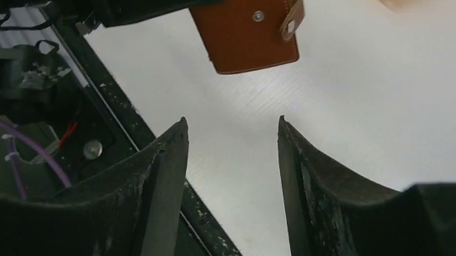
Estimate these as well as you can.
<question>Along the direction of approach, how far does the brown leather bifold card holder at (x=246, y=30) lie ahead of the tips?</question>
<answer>approx. 11.6 centimeters</answer>
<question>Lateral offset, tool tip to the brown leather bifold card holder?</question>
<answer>right by 0.7 centimeters</answer>
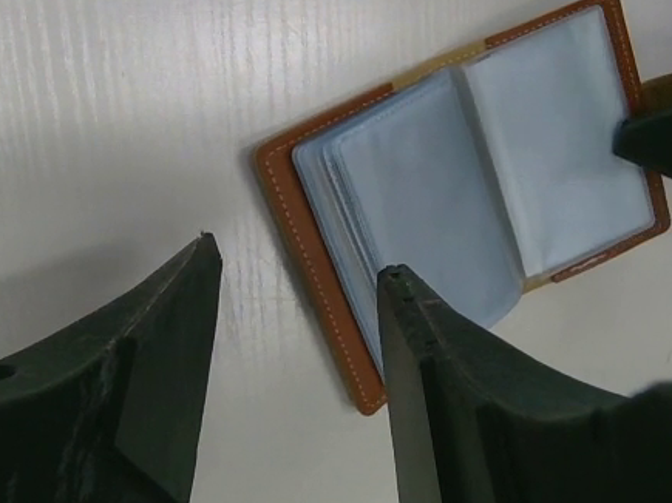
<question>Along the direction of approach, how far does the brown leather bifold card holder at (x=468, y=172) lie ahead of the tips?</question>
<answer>approx. 6.6 centimeters</answer>
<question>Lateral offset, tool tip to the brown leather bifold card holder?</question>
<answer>right by 5.8 centimeters</answer>
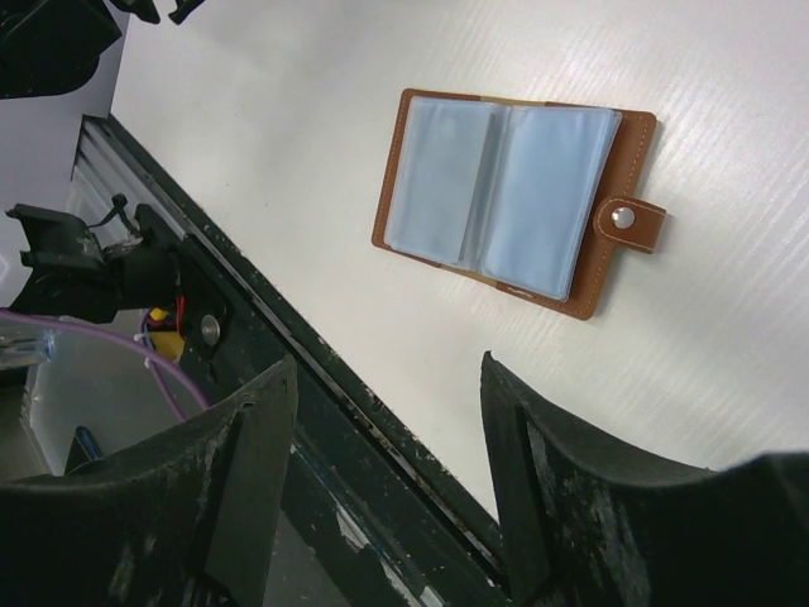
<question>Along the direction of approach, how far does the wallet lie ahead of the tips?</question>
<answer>approx. 14.0 centimeters</answer>
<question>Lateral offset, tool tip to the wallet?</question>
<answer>right by 6.1 centimeters</answer>
